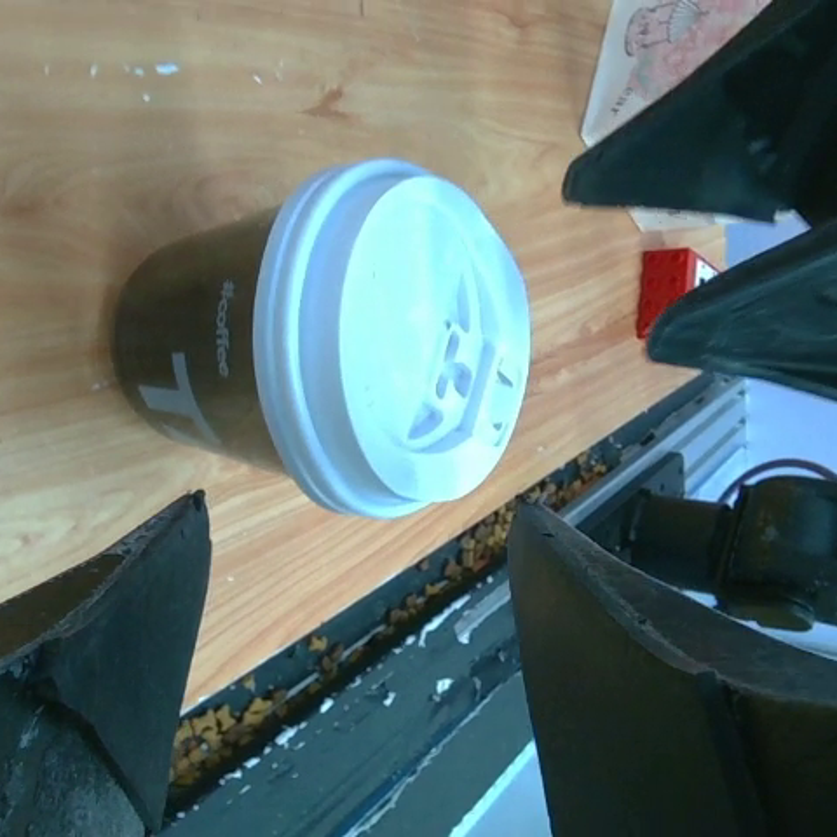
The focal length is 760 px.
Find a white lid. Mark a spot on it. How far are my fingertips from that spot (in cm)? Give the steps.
Where the fingertips would meet: at (358, 514), depth: about 14.9 cm
White lid: at (391, 297), depth: about 17.2 cm
Forward = object depth - fingertip depth = 17.2 - 14.9 = 2.3 cm
Right of the fingertips: about 0.7 cm
Down from the fingertips: about -4.7 cm
Total distance = sqrt(forward^2 + right^2 + down^2) = sqrt(2.3^2 + 0.7^2 + (-4.7)^2) = 5.3 cm
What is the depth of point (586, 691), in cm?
9.8
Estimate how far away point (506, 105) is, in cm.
39.2
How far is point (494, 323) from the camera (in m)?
0.197
